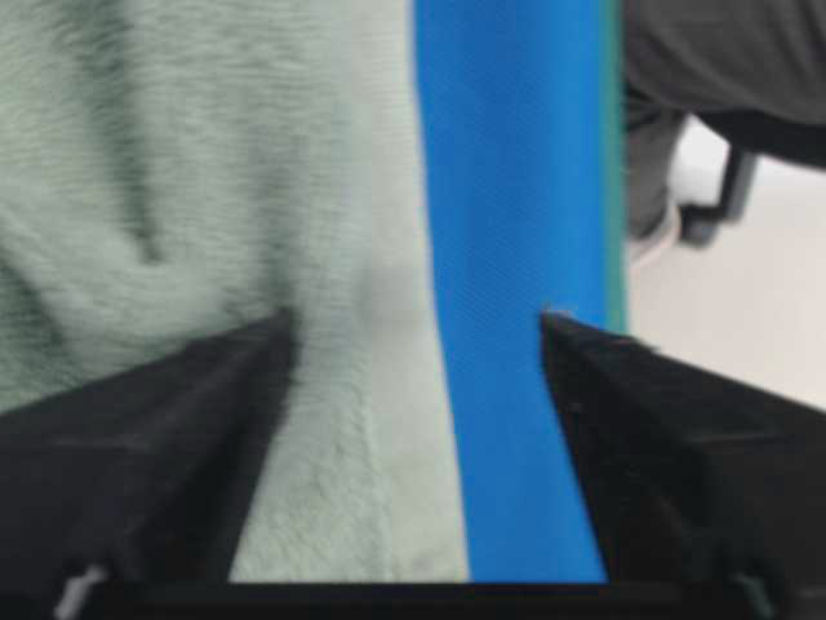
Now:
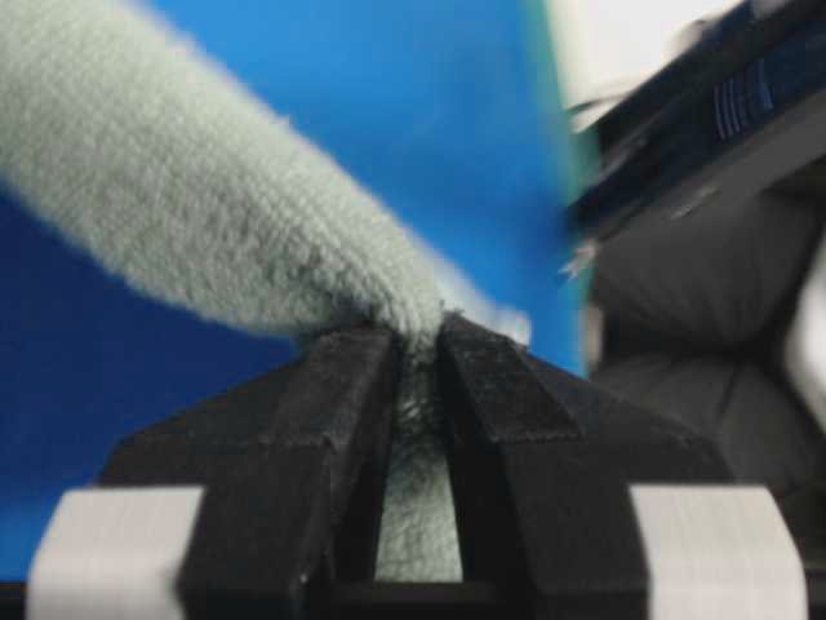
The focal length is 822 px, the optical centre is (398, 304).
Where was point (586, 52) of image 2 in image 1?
out of view
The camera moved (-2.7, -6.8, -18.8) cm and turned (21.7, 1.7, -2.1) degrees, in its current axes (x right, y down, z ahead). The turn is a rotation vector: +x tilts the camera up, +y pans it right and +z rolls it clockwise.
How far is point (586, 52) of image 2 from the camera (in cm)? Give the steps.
Same point in image 1: out of view, so can't triangulate
Depth ≈ 43.3 cm
